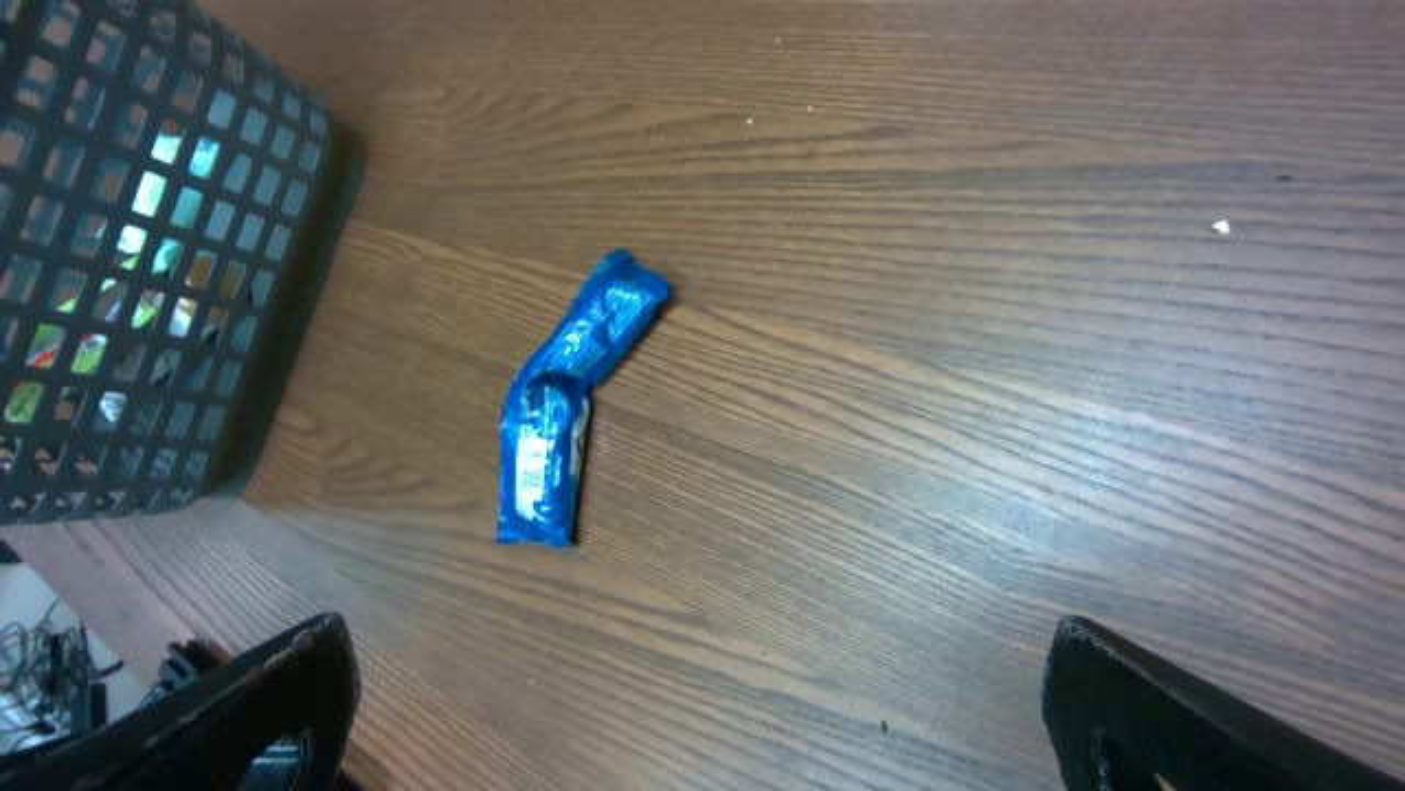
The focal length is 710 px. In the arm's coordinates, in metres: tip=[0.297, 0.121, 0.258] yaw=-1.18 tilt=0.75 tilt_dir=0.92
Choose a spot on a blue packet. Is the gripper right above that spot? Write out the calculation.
Blue packet: at (622, 295)
Spot straight below the gripper: (944, 574)
Gap right in the picture ≈ -0.166 m
Gap up in the picture ≈ 0.155 m
Picture right, in the arm's axes = (cos(yaw), sin(yaw)) = (cos(-1.18), sin(-1.18)) = (0.381, -0.925)
Picture up, in the arm's axes = (-sin(yaw), cos(yaw)) = (0.925, 0.381)
Move = gap right · picture right + gap up · picture up = -0.166 · (0.381, -0.925) + 0.155 · (0.925, 0.381) = (0.080, 0.213) m
New position = tip + move = (0.297, 0.121) + (0.080, 0.213) = (0.377, 0.334) m
Length of the move = √(0.080² + 0.213²) = 0.228 m
Lined up (within 0.02 m)? 0.228 ≥ 0.02, so no
